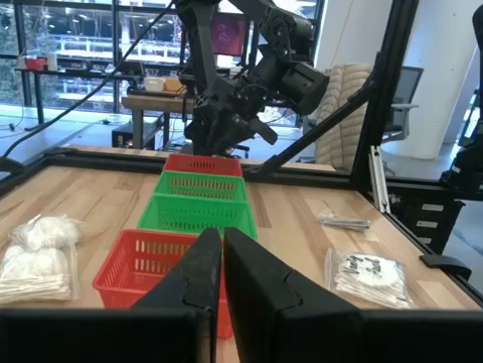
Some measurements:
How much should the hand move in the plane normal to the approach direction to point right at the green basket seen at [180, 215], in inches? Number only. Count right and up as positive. -1.4, -6.5
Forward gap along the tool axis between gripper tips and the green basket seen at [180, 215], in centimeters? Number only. 37.0
